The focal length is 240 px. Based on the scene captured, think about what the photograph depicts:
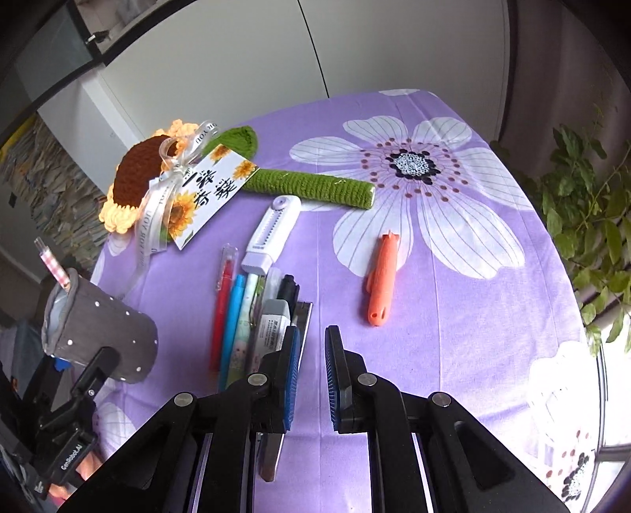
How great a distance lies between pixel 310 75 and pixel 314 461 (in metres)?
0.642

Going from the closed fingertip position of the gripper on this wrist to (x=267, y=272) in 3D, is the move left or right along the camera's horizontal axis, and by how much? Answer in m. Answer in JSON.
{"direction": "left", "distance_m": 0.034}

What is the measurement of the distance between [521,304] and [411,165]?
15.6 centimetres

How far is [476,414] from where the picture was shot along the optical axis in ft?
0.322

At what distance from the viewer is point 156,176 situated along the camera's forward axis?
9.77 inches

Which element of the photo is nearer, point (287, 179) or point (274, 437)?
point (274, 437)

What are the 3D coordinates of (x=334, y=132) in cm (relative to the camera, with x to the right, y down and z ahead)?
(2.5, -16.6, 26.1)

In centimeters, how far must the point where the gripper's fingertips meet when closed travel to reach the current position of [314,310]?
3.2

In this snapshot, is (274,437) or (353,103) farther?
(353,103)

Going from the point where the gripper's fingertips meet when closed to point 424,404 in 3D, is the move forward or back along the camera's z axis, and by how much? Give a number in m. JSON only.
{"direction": "back", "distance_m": 0.066}

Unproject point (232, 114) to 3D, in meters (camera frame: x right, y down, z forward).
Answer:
(-0.202, -0.390, 0.498)

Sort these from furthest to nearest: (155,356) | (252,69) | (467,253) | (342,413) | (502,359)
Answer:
1. (252,69)
2. (155,356)
3. (467,253)
4. (502,359)
5. (342,413)

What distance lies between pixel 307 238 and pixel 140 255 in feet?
0.602

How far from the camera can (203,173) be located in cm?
23.0

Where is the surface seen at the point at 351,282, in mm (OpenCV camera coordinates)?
(26, 9, 163)

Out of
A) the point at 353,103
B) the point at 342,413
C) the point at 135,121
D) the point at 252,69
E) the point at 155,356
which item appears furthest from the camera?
the point at 135,121

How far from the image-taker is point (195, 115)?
0.478 meters

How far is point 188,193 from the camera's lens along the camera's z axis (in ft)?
0.734

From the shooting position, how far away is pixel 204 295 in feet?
0.621

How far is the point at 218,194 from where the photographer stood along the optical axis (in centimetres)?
21.2

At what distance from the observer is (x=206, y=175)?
228 mm

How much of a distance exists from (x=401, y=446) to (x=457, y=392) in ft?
0.309

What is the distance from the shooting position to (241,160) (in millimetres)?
219

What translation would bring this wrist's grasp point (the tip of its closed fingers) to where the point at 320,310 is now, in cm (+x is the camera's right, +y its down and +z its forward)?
(0.4, -1.0, 2.9)

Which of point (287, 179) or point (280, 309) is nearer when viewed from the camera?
point (280, 309)

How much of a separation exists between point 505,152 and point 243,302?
1.903 ft

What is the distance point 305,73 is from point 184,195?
0.435 metres
